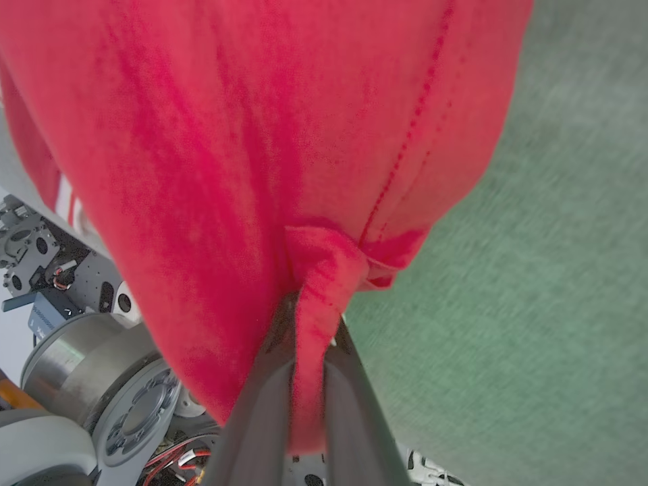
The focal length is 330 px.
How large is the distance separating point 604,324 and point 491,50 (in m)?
0.07

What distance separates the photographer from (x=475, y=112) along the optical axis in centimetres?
7.1

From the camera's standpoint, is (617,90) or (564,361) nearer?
(617,90)

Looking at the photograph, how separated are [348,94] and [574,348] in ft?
0.30

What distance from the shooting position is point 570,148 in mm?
78

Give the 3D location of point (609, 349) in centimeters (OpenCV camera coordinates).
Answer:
(7.5, 2.8, 9.1)

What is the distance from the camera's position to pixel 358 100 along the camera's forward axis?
72mm

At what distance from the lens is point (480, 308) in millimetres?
101

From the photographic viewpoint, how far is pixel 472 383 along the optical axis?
0.11 meters

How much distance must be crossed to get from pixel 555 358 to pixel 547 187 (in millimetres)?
50

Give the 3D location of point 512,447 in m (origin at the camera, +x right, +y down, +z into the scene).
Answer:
(0.063, 0.069, 0.115)

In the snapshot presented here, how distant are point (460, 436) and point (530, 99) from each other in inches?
4.39

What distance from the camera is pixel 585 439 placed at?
0.337ft

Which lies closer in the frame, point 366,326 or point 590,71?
point 590,71

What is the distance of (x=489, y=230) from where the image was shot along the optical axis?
0.09 metres

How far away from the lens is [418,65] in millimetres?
67

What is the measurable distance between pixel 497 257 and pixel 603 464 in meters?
0.08

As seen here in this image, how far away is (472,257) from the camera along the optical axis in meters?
0.10

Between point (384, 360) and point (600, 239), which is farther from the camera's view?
point (384, 360)

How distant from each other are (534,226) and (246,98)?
0.254ft

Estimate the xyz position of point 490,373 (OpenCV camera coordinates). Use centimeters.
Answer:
(5.2, 4.1, 10.8)
